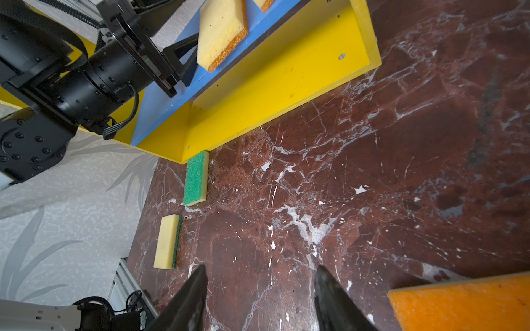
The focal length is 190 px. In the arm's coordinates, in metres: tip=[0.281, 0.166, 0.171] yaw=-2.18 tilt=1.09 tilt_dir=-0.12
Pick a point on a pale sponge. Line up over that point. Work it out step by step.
Pale sponge: pixel (223, 29)
Spot straight below the gripper: (354, 264)
Gap right in the image ≈ -0.041 m
Gap up in the image ≈ 0.227 m
Image right, in the arm's axes = (cos(yaw), sin(yaw)) = (cos(-2.18), sin(-2.18)) = (-0.572, -0.820)
Image up, in the arm's axes = (-sin(yaw), cos(yaw)) = (0.820, -0.572)
Move = gap right · image right + gap up · image up = -0.041 · (-0.572, -0.820) + 0.227 · (0.820, -0.572) = (0.210, -0.096) m
Target = tip + move = (0.281, 0.166) + (0.210, -0.096) = (0.491, 0.070) m
Length of the move = √(0.210² + (-0.096)²) = 0.231 m
Lined up before moving (within 0.02 m)? 0.231 ≥ 0.02, so no
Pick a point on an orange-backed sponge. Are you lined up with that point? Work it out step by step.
Orange-backed sponge: pixel (440, 306)
Spot straight below the gripper: (354, 264)
Gap right in the image ≈ 0.064 m
Gap up in the image ≈ -0.026 m
Image right, in the arm's axes = (cos(yaw), sin(yaw)) = (cos(-2.18), sin(-2.18)) = (-0.572, -0.820)
Image up, in the arm's axes = (-sin(yaw), cos(yaw)) = (0.820, -0.572)
Move = gap right · image right + gap up · image up = 0.064 · (-0.572, -0.820) + (-0.026) · (0.820, -0.572) = (-0.058, -0.038) m
Target = tip + move = (0.281, 0.166) + (-0.058, -0.038) = (0.223, 0.128) m
Length of the move = √((-0.058)² + (-0.038)²) = 0.069 m
Lined up (within 0.02 m)? 0.069 ≥ 0.02, so no
